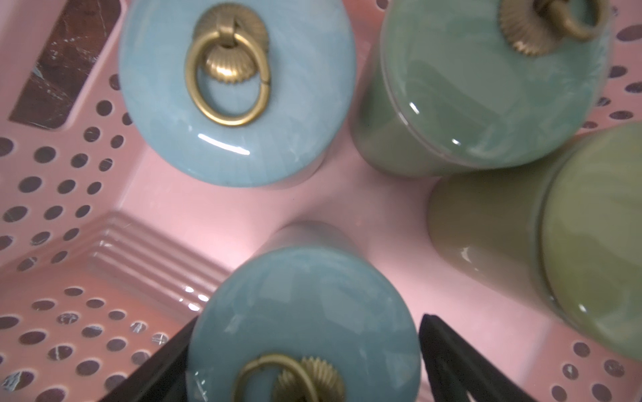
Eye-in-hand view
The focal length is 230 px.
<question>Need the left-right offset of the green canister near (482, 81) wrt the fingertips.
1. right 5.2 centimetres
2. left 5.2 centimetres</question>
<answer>1.</answer>
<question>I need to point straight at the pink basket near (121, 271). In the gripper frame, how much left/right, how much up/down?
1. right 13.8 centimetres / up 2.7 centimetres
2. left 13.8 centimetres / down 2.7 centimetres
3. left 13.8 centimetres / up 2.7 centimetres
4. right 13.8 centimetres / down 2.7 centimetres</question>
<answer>2.</answer>
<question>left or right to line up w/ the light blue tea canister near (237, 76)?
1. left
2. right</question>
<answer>1.</answer>
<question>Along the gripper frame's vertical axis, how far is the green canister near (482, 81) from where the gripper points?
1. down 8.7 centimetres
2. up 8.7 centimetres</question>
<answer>2.</answer>
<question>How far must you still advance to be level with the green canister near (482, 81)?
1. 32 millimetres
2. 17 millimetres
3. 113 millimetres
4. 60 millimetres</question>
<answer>2.</answer>
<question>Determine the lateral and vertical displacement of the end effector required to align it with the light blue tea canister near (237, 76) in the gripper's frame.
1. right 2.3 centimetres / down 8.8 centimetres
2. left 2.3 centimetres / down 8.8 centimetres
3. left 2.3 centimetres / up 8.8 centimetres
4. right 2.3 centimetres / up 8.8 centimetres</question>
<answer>3.</answer>
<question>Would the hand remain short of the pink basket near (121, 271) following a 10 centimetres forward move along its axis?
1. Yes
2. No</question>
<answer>2.</answer>
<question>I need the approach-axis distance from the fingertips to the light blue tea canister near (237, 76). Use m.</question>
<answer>0.010 metres</answer>
